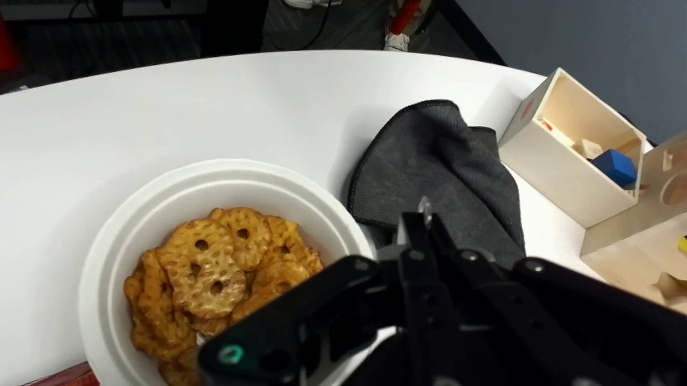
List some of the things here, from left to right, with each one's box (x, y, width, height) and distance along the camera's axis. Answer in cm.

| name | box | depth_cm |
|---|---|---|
| red package | [0, 15, 20, 57] | 35.3 |
| white bowl | [79, 160, 294, 226] | 21.3 |
| wheel-shaped snack | [138, 250, 55, 95] | 20.7 |
| wheel-shaped snack | [158, 219, 88, 100] | 22.4 |
| wheel-shaped snack | [209, 207, 63, 64] | 24.7 |
| wheel-shaped snack | [252, 261, 58, 33] | 23.3 |
| wheel-shaped snack | [260, 216, 63, 60] | 25.6 |
| dark gray cloth | [347, 100, 178, 168] | 36.3 |
| white open box | [499, 68, 147, 160] | 40.6 |
| beige wooden block | [572, 139, 31, 20] | 45.6 |
| beige box | [581, 132, 106, 182] | 36.1 |
| blue block | [590, 149, 47, 39] | 40.4 |

